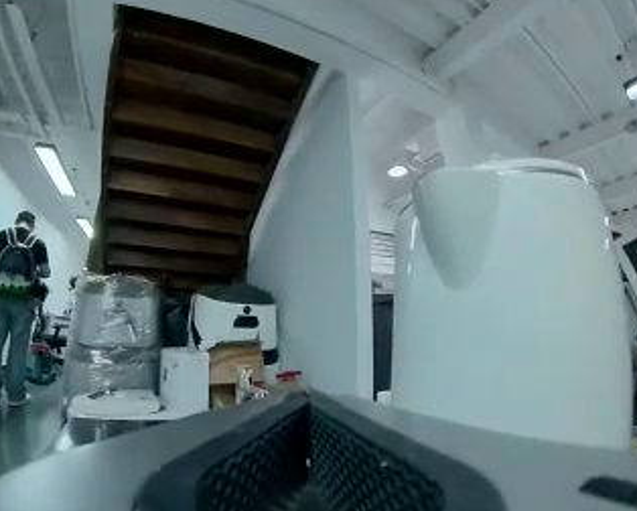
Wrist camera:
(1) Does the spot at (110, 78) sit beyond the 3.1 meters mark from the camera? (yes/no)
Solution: no
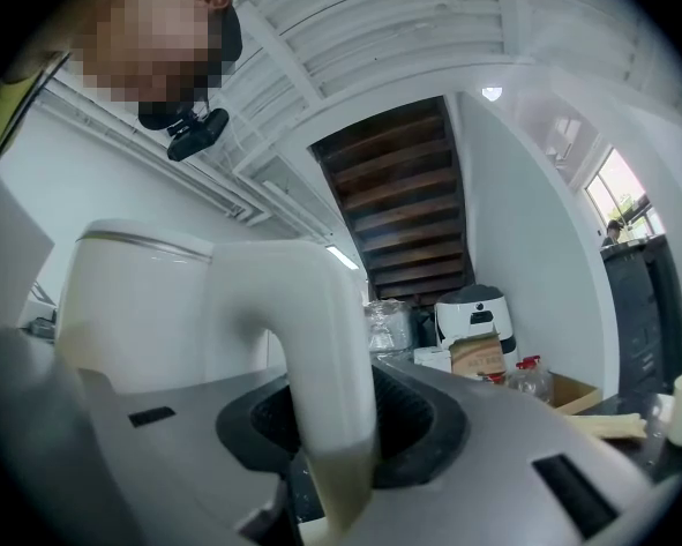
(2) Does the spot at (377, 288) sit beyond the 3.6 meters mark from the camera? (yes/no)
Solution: no
